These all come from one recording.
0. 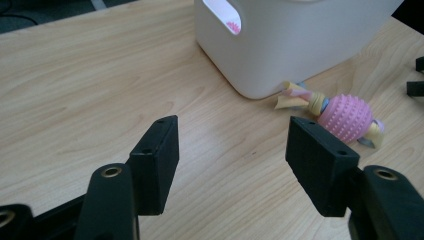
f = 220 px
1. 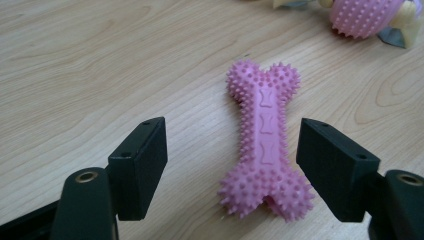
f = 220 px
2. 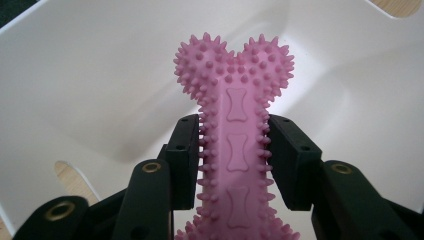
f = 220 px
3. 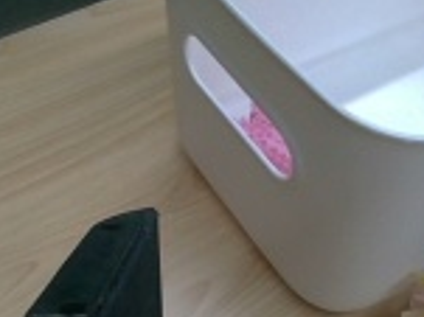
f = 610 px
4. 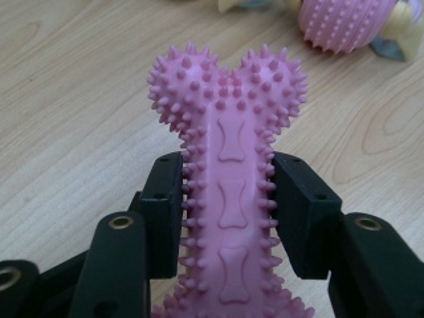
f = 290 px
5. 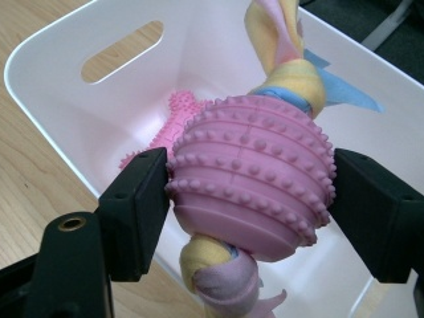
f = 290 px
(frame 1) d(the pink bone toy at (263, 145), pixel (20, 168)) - 18 cm.
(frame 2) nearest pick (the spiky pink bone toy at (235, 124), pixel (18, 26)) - The spiky pink bone toy at (235, 124).
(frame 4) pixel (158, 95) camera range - 9 cm.
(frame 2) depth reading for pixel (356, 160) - 23 cm.
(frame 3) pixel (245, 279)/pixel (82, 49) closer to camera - Pixel (245, 279).
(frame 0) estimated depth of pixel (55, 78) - 29 cm.
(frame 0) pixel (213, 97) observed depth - 30 cm.
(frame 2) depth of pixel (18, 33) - 11 cm.
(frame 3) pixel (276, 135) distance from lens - 35 cm.
